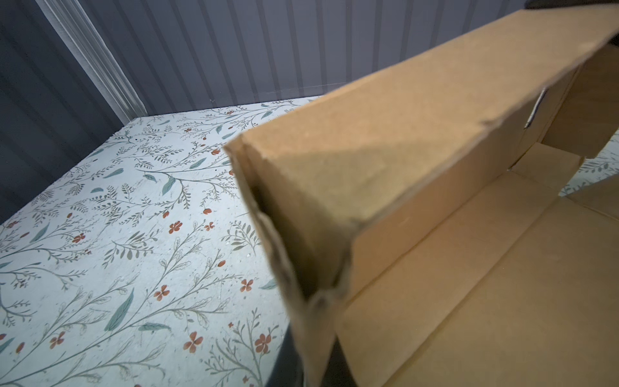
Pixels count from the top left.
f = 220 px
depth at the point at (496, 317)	151mm
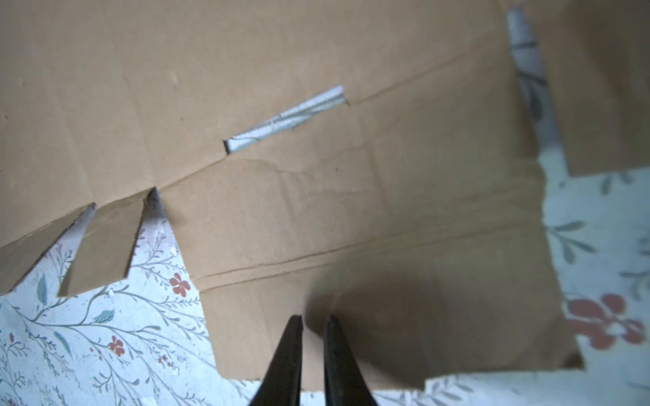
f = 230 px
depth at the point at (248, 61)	94mm
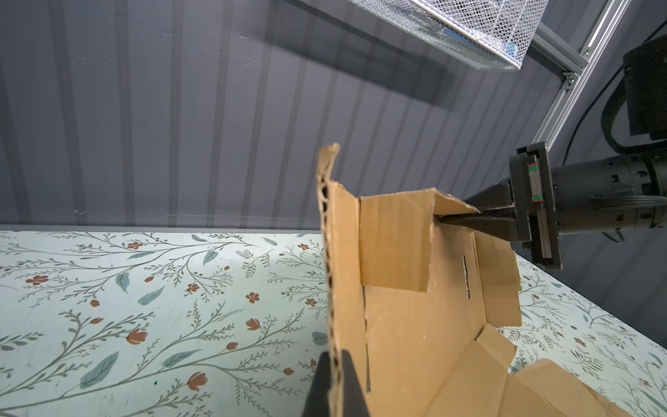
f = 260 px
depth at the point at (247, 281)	347mm
